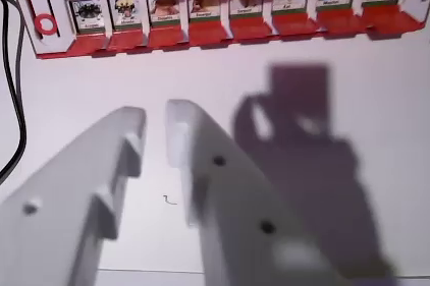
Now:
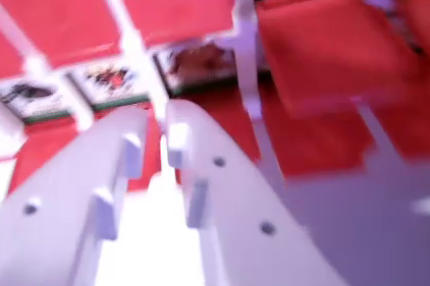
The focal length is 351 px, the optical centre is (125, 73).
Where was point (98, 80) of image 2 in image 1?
[119, 11]
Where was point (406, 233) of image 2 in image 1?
[253, 113]
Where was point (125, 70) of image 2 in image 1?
[133, 6]
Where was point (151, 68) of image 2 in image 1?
[145, 7]
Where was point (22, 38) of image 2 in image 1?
out of view
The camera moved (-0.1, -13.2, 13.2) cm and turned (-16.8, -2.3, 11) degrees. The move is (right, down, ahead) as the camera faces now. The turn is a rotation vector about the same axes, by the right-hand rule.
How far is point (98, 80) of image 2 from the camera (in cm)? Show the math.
In image 1: (119, 11)
Lens distortion: small
Without the rotation = (119, 11) rotated by (16.8, 2.3, -11) degrees = (110, -102)
Shift in y = -102 - 80 = -182 px
Pixels from centre = -102 - 73 = -175 px
Depth = (focal length · move down - pixels from centre · move ahead) / shift = (351 · (-13.2) - (-175) · 13.2) / (-182) = (-4633.2 - (-2310)) / (-182) = -2323.2 / (-182) = 12.8 cm
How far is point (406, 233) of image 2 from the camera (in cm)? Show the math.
In image 1: (253, 113)
Lens distortion: small
Without the rotation = (253, 113) rotated by (16.8, 2.3, -11) degrees = (267, -18)
Shift in y = -18 - 233 = -251 px
Pixels from centre = -18 - 73 = -91 px
Depth = (focal length · move down - pixels from centre · move ahead) / shift = (351 · (-13.2) - (-91) · 13.2) / (-251) = (-4633.2 - (-1201.2)) / (-251) = -3432 / (-251) = 13.7 cm
